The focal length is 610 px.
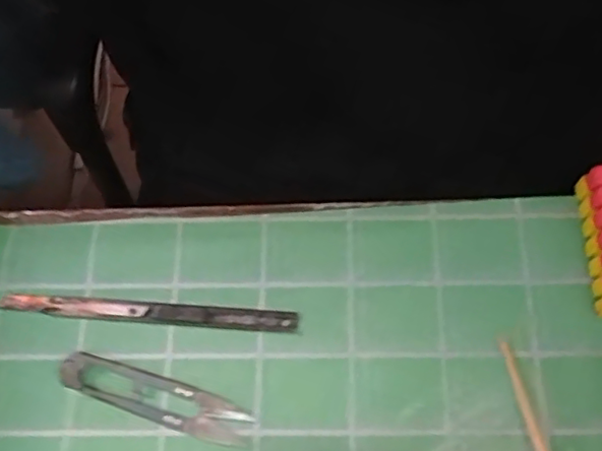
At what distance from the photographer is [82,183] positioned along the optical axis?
1.05 metres

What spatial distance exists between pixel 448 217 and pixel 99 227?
0.652ft

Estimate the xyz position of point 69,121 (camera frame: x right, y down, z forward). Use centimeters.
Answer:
(-17.1, -7.7, 45.8)

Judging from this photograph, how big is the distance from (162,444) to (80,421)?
4.3 cm

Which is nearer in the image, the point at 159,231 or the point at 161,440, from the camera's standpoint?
the point at 161,440

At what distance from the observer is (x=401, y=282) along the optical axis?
0.33 meters

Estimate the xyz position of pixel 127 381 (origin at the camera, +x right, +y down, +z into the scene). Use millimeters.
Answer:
(-90, 81, 320)

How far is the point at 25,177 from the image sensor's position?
73.0 cm

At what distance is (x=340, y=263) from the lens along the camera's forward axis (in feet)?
1.11

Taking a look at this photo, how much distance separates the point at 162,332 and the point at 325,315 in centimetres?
8.8

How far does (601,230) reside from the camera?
0.31m

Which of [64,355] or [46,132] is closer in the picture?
[64,355]

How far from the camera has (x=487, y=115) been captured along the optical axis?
394mm

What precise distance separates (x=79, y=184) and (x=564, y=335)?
0.91 metres

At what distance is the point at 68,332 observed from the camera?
33.3cm

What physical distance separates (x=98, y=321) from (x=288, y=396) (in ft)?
0.36

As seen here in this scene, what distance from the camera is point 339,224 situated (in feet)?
1.13

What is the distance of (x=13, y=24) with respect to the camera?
2.301 ft

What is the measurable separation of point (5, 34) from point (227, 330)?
0.55 meters

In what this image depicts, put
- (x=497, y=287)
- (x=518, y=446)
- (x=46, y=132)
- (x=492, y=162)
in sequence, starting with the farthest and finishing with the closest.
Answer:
1. (x=46, y=132)
2. (x=492, y=162)
3. (x=497, y=287)
4. (x=518, y=446)

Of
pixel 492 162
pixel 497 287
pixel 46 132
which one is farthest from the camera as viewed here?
pixel 46 132

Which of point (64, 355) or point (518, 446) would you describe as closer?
point (518, 446)

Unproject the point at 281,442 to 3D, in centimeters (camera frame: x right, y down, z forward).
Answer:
(-1.0, 10.9, 30.6)
